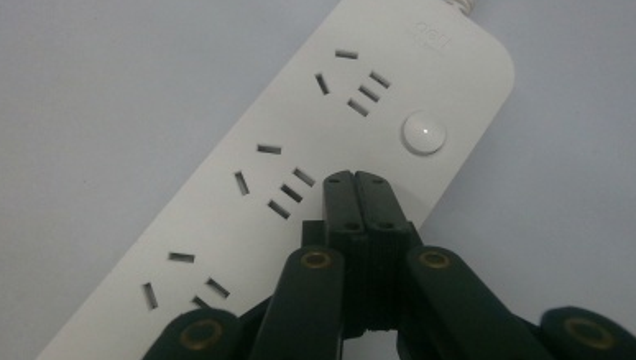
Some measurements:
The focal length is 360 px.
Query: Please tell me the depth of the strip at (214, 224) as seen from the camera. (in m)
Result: Around 0.108 m.
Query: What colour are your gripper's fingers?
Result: Black
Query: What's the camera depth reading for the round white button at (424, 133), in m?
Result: Around 0.116 m.
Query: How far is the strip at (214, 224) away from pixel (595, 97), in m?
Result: Around 0.172 m.
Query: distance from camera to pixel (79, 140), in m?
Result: Around 0.139 m.
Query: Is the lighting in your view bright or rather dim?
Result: Rather dim
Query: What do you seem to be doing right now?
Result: Reaching over a power strip, perhaps to press its button
